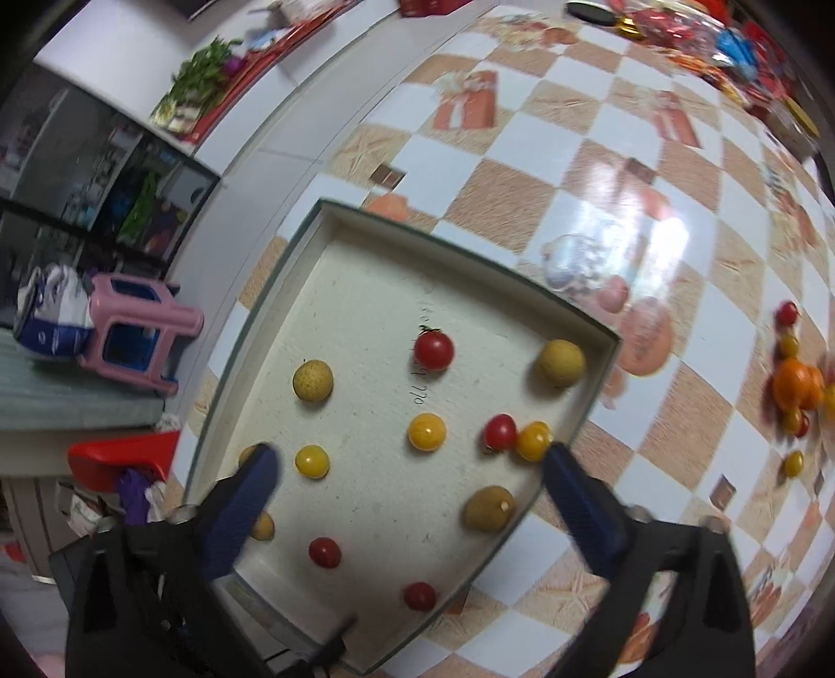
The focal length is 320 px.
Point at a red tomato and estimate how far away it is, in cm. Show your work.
Location: (433, 347)
Edges: (417, 337), (450, 362)
Size in pixels = sqrt((450 - 417)^2 + (362 - 337)^2) = 41 px
Real size ≈ 2.3 cm
Distance from the camera = focal length * real size / size in pixels = 320 * 2.3 / 41 = 18.0 cm
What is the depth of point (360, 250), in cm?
21.8
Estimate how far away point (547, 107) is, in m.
0.195
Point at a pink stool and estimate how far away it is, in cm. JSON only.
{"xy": [137, 316], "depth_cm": 79.8}
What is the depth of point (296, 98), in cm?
107.9
